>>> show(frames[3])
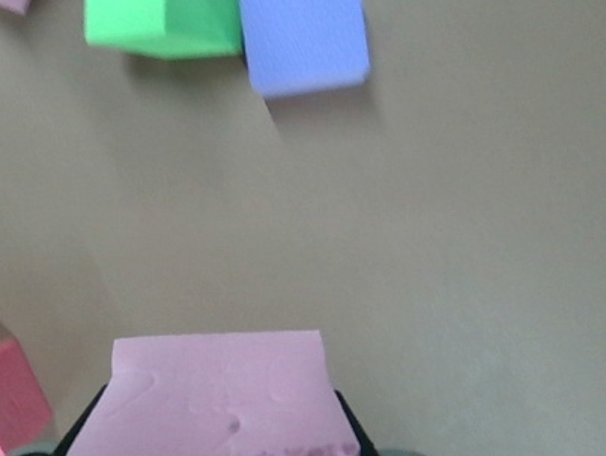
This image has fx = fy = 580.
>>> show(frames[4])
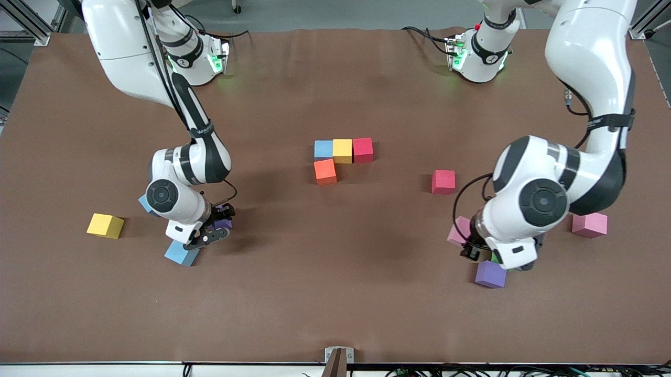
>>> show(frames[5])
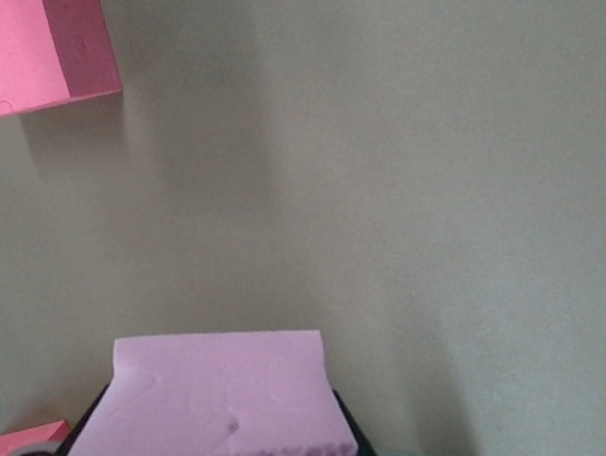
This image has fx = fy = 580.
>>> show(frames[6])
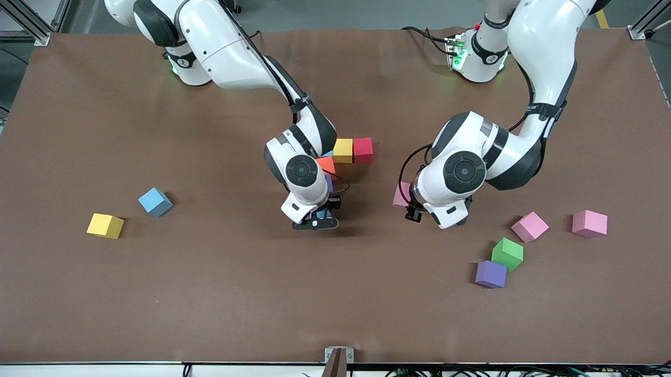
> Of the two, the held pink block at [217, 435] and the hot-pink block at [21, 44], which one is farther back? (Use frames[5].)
hot-pink block
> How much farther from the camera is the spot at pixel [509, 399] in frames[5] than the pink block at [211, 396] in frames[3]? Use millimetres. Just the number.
194
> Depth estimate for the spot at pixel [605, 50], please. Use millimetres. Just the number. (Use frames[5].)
283
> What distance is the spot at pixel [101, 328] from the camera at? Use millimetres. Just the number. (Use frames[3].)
377
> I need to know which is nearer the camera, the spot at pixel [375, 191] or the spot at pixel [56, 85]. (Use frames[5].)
spot at pixel [56, 85]
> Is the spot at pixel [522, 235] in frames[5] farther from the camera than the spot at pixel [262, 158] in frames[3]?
Nope.
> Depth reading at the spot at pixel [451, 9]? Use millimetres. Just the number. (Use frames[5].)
286
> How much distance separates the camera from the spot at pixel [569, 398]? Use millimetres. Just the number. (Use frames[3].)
376
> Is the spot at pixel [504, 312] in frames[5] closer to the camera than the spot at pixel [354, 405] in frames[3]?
Yep.
